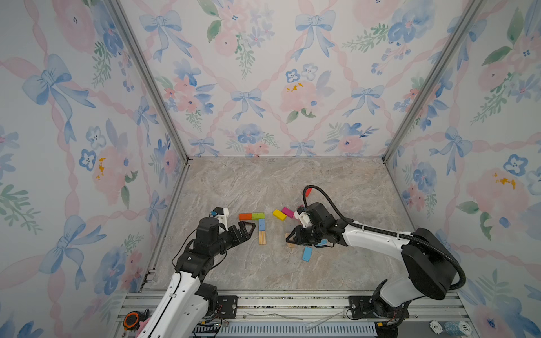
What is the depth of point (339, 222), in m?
0.67
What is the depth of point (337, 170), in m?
1.19
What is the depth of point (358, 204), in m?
1.05
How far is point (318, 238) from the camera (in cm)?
74.3
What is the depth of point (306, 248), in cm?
89.1
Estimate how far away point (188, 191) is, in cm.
109.0
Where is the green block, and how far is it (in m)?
(255, 216), 0.982 m
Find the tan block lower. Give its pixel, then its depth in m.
(262, 234), 0.923 m
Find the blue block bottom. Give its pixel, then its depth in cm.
(308, 251), 88.4 cm
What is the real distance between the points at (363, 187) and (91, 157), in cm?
112.7
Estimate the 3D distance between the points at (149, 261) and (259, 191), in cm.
57.7
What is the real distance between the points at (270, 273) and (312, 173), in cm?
57.4
